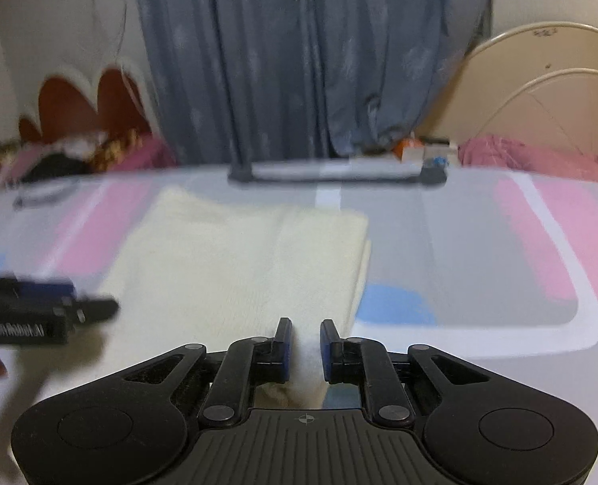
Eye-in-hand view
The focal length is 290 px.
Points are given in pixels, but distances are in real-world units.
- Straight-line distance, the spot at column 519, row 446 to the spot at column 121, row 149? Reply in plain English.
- Best guess: 148.9cm.
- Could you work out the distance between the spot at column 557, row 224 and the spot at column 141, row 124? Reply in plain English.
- approx 157.1cm
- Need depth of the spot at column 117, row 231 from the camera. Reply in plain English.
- Roughly 27.9cm.
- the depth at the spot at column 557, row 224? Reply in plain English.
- It's 21.5cm away.
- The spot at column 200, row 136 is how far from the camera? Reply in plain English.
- About 119.0cm.
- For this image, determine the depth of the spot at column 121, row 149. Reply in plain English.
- Estimated at 115.8cm.
